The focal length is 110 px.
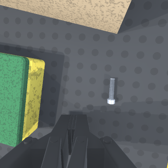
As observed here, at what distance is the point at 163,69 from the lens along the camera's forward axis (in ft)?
0.279

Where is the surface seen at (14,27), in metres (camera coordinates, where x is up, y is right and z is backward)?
(0.052, -0.064, -0.100)

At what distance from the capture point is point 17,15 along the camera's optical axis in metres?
0.098

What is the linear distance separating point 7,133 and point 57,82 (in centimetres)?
5.4

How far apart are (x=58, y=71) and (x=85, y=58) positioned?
0.027 metres

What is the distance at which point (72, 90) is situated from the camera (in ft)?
0.326

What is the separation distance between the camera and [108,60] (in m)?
0.091

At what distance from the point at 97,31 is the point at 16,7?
72mm

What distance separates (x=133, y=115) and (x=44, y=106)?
0.272 feet

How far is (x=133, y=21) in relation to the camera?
8.4 centimetres

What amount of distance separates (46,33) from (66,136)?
8.7 centimetres

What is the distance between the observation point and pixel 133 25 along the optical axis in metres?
0.085

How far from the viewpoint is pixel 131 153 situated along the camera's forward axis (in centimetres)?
9.8

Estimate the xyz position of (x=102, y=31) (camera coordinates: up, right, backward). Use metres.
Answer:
(0.043, 0.015, -0.089)

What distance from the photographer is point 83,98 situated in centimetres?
9.8

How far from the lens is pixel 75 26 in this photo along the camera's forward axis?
9.2cm

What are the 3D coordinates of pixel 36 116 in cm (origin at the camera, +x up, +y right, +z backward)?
(-3.0, -4.4, -10.2)

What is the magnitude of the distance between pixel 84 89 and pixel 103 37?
0.047m
